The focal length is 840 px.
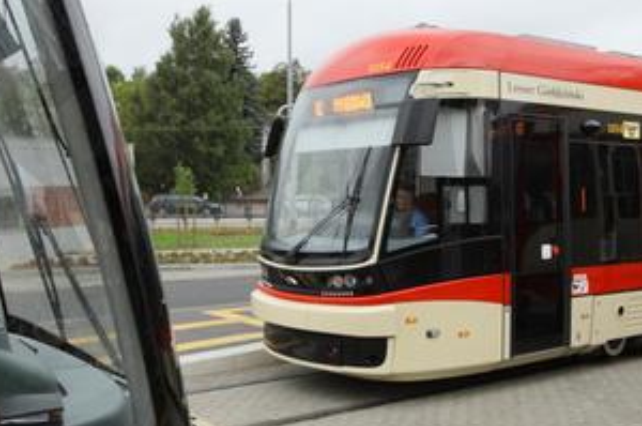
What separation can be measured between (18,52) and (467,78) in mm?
5947

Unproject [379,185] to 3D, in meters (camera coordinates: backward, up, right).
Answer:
(-7.02, 0.23, 0.50)

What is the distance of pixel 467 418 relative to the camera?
658 centimetres

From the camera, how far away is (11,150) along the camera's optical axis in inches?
69.2

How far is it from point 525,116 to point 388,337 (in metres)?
2.42

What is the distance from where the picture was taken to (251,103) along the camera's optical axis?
254ft

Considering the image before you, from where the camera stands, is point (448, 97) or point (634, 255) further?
point (634, 255)

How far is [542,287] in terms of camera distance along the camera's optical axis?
7.73 m

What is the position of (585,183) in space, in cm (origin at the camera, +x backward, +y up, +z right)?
(-812, 29, 259)

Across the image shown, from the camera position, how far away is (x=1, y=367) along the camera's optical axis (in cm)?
154

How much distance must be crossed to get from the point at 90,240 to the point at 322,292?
5622 millimetres

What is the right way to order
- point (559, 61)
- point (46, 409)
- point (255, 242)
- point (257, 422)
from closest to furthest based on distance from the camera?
point (46, 409), point (257, 422), point (559, 61), point (255, 242)

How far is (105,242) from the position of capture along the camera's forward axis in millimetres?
1665

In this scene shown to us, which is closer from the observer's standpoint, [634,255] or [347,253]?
[347,253]

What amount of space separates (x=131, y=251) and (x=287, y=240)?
6052mm

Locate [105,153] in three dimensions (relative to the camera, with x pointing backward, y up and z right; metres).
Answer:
(-1.67, 0.11, -0.41)

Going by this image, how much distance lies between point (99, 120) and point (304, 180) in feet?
19.9

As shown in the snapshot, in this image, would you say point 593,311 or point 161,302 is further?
point 593,311

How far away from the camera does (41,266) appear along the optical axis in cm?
176

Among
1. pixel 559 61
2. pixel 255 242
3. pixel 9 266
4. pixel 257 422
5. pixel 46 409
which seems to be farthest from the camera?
pixel 255 242

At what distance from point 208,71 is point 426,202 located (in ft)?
142

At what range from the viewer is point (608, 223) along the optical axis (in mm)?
8291

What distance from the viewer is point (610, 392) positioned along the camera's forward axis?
24.0 ft
